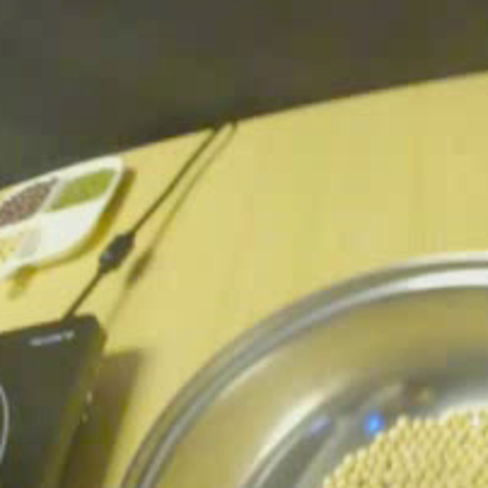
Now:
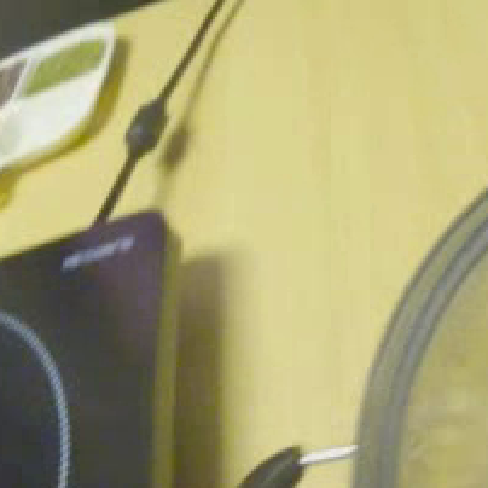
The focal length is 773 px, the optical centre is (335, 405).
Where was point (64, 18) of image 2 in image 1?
[90, 146]
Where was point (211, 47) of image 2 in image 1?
[187, 186]
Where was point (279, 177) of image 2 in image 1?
[195, 301]
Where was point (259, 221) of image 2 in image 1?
[171, 332]
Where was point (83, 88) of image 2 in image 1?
[90, 209]
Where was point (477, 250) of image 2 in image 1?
[242, 361]
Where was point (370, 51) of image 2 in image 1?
[292, 203]
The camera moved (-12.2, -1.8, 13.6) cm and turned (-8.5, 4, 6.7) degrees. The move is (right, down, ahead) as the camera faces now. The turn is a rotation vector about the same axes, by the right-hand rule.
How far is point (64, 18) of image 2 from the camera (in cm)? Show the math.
Same point in image 1: (90, 146)
Lens distortion: too large to triangulate
Depth by eye ≈ 53.6 cm
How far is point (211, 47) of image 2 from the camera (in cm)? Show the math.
Same point in image 1: (187, 186)
Lens distortion: too large to triangulate
Depth by eye ≈ 48.3 cm
